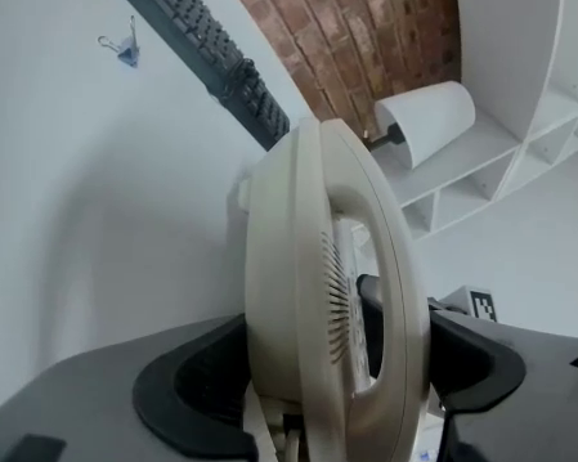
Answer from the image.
Operator: Which is further off, the spot at pixel 380,120 or the spot at pixel 470,258?
Robot: The spot at pixel 470,258.
Operator: what is distance of the spot at pixel 397,261 to the camera
Report lengths in centimeters.
Robot: 6 cm.
Operator: distance from camera to the spot at pixel 231,265? Report lengths in centimeters.
Robot: 16 cm.
Operator: Is the spot at pixel 229,62 nearer the camera than the spot at pixel 480,117, or is it the reverse?
Robot: The spot at pixel 229,62.
Operator: Depth reading at the spot at pixel 455,304? Report lengths in centimeters.
Robot: 16 cm.
